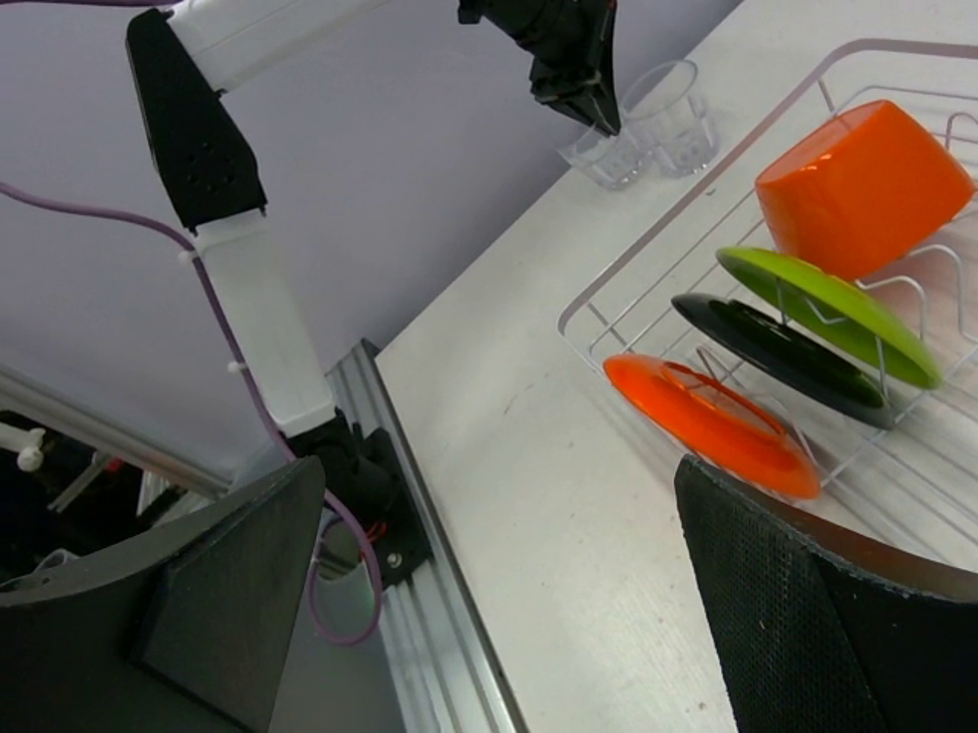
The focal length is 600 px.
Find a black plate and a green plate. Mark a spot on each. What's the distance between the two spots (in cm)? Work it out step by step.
Black plate: at (783, 351), depth: about 32.3 cm
Green plate: at (752, 266), depth: about 34.8 cm
Offset across the image: about 5.1 cm
Depth offset = 34.8 - 32.3 = 2.5 cm
Straight-line distance = sqrt(offset across the image^2 + depth offset^2) = sqrt(5.1^2 + 2.5^2) = 5.7 cm
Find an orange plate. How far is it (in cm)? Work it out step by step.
Position in the image: (722, 426)
Opposite edges: (614, 357), (818, 487)
Size in the image = sqrt((818 - 614)^2 + (487 - 357)^2) = 242 px
Actual size: about 13.7 cm
Distance from the camera = focal length * actual size / size in the image = 600 * 13.7 / 242 = 34.0 cm
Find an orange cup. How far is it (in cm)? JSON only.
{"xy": [867, 187], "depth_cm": 35.1}
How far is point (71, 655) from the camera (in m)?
0.064
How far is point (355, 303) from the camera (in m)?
0.830
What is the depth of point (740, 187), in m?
0.582
